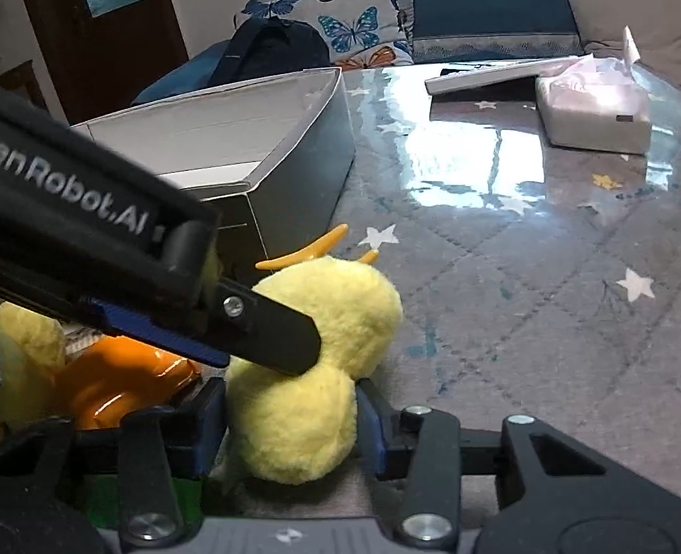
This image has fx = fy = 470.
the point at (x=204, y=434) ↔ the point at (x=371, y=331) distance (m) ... 0.063
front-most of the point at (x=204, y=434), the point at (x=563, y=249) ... point at (x=204, y=434)
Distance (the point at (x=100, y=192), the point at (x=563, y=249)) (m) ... 0.229
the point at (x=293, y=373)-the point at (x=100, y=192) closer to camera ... point at (x=100, y=192)
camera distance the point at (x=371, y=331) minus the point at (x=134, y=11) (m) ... -1.820
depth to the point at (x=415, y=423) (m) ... 0.102
